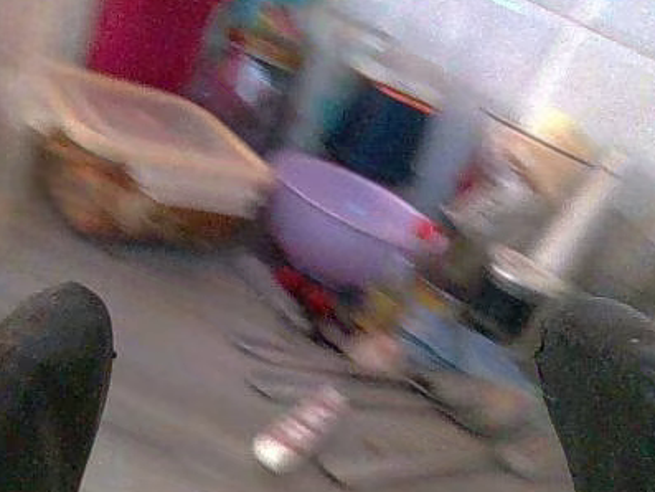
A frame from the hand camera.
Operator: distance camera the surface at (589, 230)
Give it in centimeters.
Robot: 53.2 centimeters
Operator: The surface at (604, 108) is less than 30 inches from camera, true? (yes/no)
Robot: Yes
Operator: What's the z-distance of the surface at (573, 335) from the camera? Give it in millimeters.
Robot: 91 millimeters
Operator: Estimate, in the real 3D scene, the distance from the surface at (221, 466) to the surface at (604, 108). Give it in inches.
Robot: 17.4 inches
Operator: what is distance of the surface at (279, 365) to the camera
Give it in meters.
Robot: 0.353 meters
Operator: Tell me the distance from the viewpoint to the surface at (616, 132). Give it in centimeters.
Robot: 55.9 centimeters
